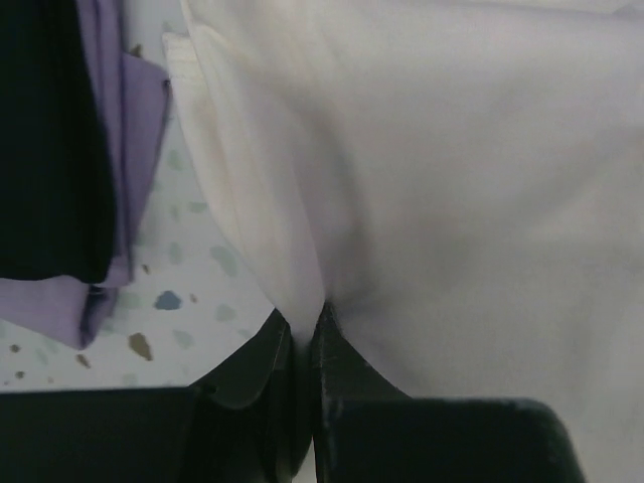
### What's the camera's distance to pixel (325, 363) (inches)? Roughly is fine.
3 inches

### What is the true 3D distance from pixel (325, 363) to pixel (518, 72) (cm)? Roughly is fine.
11 centimetres

